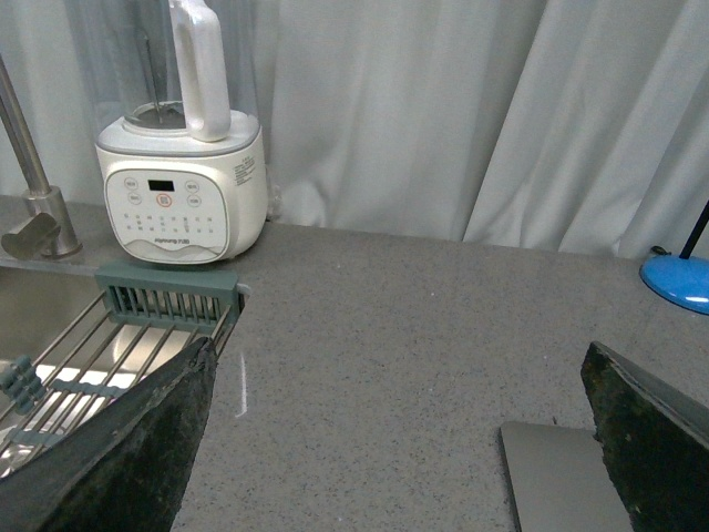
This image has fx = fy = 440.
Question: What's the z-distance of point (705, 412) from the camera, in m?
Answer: Approx. 0.074 meters.

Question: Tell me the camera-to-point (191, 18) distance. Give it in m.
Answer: Approx. 0.466 meters.

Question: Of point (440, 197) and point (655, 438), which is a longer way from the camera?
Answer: Point (440, 197).

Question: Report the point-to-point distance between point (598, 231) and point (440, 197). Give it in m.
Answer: Approx. 0.260 meters.

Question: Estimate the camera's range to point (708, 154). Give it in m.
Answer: Approx. 0.632 meters.

